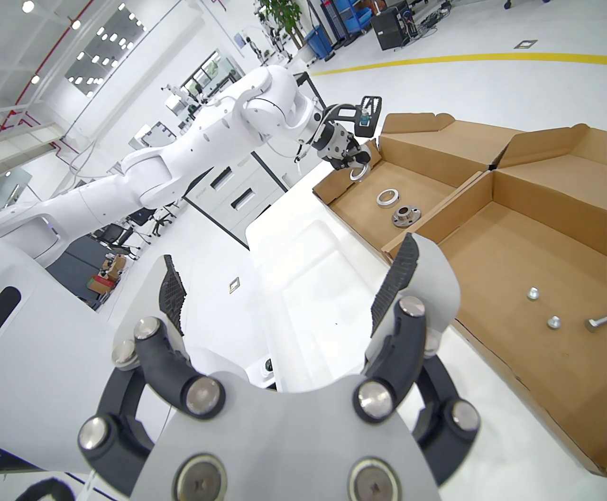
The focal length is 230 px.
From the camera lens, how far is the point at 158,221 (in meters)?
4.235

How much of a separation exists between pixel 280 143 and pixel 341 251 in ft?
2.188

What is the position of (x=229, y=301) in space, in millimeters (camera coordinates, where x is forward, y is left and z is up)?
(1843, 486, -468)

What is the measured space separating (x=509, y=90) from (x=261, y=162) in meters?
1.761

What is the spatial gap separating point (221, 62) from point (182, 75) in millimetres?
848

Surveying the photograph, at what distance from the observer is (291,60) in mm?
4495

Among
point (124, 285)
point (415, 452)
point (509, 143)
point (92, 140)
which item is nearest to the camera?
point (415, 452)

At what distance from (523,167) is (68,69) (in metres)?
6.850

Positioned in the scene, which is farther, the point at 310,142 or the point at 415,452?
the point at 310,142

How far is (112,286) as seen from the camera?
4086 mm

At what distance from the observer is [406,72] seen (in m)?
2.314

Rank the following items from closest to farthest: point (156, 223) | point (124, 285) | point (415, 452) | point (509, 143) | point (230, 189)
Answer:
point (415, 452) < point (509, 143) < point (230, 189) < point (124, 285) < point (156, 223)

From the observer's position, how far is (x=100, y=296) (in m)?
4.041

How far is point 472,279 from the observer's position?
0.329 meters

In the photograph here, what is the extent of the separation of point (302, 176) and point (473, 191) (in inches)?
32.12

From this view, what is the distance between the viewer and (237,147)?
0.442 m

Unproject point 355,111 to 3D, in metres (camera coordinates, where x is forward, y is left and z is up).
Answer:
(0.401, -0.120, 0.239)

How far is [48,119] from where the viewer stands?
14.706 ft

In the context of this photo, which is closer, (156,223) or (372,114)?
(372,114)

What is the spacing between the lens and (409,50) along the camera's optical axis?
8.401 feet

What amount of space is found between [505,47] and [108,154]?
22.114 feet

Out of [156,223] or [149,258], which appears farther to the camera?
[156,223]

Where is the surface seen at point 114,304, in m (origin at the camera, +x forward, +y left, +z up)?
(3.600, 2.787, -0.968)
